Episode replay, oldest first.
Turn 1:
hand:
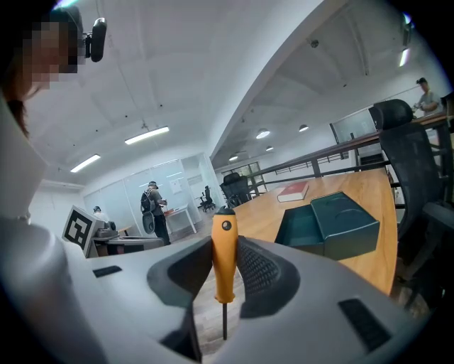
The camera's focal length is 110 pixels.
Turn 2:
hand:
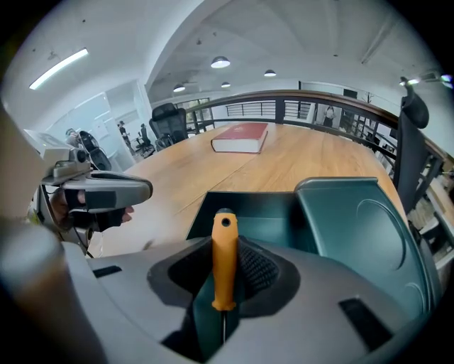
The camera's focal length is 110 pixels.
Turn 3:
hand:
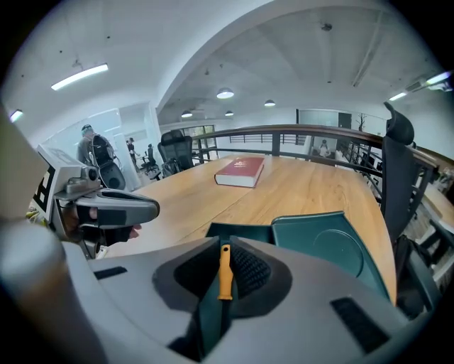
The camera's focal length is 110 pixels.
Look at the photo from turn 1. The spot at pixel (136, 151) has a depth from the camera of 2.98m.
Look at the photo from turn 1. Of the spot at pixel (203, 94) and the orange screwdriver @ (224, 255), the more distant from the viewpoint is the spot at pixel (203, 94).
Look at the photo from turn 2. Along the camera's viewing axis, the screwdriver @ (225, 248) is 0.09m out.
